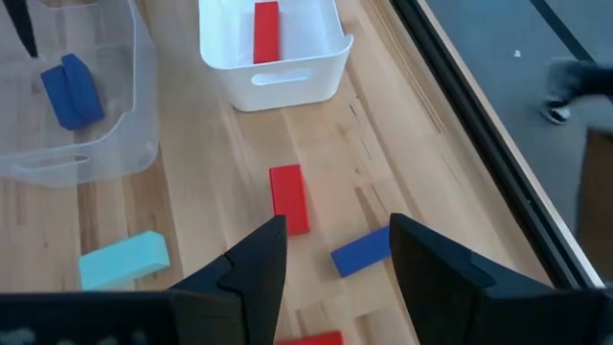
Assuming the lens faces north, is the red block near (285,175) west or east of the teal block near (135,257)?
=> east
To correct an aim that landed on the red block near (285,175) when the teal block near (135,257) was the target, which way in the image should it move, right or left?
=> left
